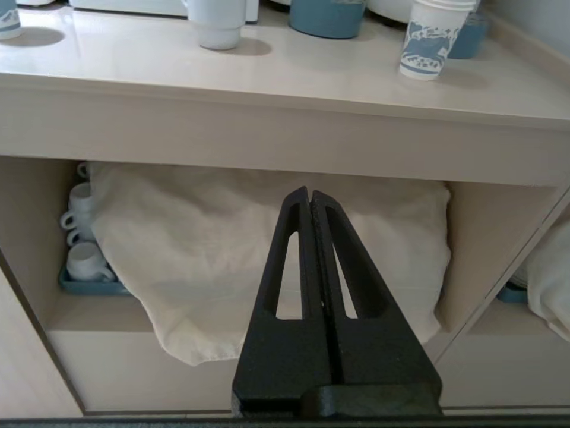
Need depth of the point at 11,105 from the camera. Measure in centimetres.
That's 41.3cm.
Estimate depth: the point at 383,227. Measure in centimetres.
That's 73.4cm.
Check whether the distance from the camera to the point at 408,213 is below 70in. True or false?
True.
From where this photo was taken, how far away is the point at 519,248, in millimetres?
Roughly 644mm.
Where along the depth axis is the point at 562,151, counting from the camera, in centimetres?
51.0cm, roughly.
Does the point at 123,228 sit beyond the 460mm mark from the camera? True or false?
True.
